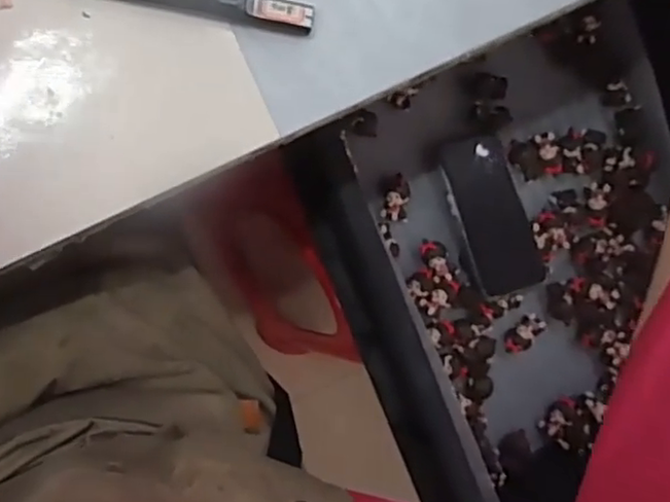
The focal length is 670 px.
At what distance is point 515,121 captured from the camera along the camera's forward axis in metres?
0.734

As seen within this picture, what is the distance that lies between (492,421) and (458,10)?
18.21 inches

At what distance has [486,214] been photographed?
0.706m

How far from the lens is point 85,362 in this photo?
1.364 feet

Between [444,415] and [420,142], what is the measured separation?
26.7 centimetres

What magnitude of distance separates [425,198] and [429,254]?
0.058 m

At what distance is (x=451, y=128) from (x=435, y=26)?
339 mm

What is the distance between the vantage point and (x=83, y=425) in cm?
39.5

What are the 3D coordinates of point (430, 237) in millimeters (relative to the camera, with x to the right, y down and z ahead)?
(91, -15, 698)

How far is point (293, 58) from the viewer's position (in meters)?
0.346

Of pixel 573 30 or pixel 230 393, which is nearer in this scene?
pixel 230 393

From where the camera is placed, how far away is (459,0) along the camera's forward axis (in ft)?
1.244

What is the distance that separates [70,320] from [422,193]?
396 mm

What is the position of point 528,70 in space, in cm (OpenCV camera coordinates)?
(19.1, -18.5, 72.6)

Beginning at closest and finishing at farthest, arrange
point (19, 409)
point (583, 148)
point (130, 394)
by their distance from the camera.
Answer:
point (19, 409), point (130, 394), point (583, 148)

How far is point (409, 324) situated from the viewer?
579mm

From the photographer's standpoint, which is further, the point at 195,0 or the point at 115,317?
the point at 115,317

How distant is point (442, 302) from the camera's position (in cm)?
70.0

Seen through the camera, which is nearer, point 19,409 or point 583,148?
point 19,409

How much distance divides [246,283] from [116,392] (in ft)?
1.877

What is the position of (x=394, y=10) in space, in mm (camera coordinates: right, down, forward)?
(30, -129, 365)

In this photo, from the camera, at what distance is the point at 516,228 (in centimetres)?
71.5

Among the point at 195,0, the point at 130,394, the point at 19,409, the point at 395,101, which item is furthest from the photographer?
the point at 395,101
